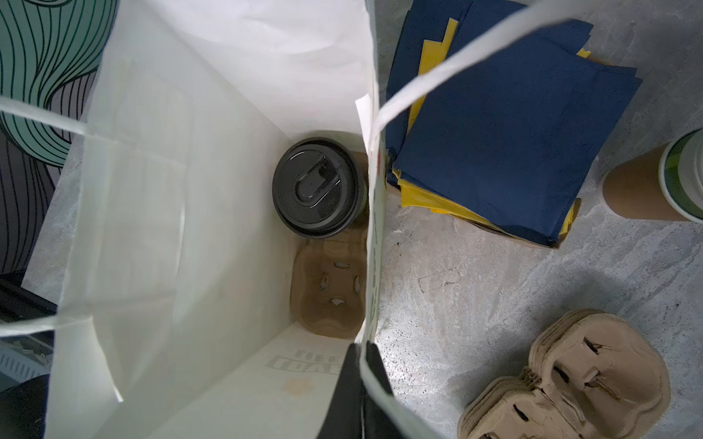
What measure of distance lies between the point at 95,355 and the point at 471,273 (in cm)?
34.6

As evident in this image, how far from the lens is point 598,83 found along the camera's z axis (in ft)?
0.899

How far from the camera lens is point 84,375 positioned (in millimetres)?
107

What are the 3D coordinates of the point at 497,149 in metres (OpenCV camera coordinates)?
(0.163, -0.075, 0.298)

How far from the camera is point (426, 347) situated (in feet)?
1.088

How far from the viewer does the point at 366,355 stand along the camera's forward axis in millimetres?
84

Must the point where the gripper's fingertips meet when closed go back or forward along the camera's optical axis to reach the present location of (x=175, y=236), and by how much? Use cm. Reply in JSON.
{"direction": "forward", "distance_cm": 4.6}

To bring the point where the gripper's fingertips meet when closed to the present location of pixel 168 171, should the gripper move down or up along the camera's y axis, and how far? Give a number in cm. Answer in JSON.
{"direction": "up", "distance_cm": 7.3}

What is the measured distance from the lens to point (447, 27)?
28.4cm

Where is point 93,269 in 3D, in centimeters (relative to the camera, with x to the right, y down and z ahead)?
(-11.7, 2.2, 10.8)

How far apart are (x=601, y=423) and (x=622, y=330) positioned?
0.309 feet

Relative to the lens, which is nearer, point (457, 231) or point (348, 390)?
point (348, 390)

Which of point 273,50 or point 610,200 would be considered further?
point 610,200

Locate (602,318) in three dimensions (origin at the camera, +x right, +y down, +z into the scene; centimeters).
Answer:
(24.6, 9.8, 25.3)

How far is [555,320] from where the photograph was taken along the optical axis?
0.315 metres

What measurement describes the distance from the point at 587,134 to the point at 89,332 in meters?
0.428

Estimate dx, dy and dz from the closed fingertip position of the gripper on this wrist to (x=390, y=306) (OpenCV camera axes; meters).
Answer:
(0.041, 0.065, 0.247)

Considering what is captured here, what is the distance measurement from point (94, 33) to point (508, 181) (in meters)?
0.741

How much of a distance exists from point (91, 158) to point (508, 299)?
0.396 meters

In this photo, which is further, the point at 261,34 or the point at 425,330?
the point at 425,330

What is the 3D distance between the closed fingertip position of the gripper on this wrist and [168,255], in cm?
11.9

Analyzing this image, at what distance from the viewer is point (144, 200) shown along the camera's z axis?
0.405 ft

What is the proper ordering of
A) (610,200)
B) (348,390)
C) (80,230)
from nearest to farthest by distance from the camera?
(348,390) < (80,230) < (610,200)

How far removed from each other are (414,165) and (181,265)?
0.241 meters

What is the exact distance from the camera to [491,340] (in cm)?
32.2

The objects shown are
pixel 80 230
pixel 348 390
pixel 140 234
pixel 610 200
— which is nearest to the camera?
pixel 348 390

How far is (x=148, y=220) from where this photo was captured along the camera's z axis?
12.6 centimetres
